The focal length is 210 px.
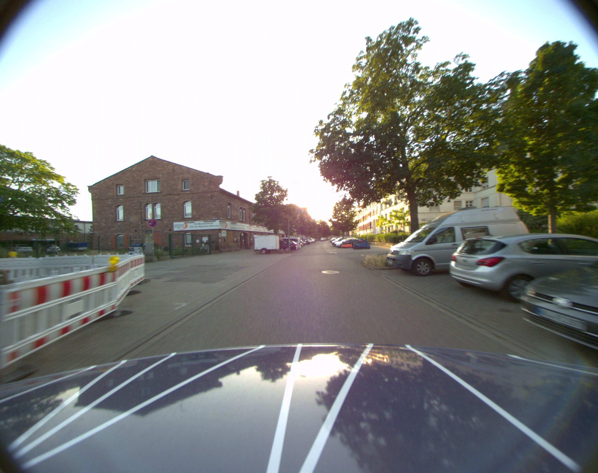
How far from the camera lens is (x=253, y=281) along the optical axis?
8692 millimetres

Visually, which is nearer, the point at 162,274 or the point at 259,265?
the point at 162,274

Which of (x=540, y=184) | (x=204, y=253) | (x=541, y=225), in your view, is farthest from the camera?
(x=541, y=225)

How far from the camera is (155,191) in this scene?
30642 millimetres

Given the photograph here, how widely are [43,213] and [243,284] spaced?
42.6 metres

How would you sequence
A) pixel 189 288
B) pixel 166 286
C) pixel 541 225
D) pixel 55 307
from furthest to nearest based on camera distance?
pixel 541 225 → pixel 166 286 → pixel 189 288 → pixel 55 307

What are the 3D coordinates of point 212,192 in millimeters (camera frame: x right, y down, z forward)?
(-10377, -5543, 24895)

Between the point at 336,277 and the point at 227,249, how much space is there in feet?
67.1

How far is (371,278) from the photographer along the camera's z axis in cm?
861

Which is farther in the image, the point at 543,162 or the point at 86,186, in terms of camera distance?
the point at 86,186

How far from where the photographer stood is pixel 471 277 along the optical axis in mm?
5153

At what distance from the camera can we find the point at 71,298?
3.49m

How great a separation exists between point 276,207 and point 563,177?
19687 mm

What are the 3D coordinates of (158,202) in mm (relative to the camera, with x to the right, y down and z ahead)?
(-17595, -4486, 26047)

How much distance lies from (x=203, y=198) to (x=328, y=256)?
16564mm

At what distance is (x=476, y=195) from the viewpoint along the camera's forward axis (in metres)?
34.3

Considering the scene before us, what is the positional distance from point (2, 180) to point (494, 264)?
46.2m

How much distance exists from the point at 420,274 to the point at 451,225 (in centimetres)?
215

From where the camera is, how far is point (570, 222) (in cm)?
1284

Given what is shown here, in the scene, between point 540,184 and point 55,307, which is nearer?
point 55,307

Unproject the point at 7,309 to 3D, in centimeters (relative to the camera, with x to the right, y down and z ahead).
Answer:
(-357, 86, 256)

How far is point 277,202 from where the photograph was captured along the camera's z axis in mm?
24093

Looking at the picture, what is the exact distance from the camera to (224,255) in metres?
22.8
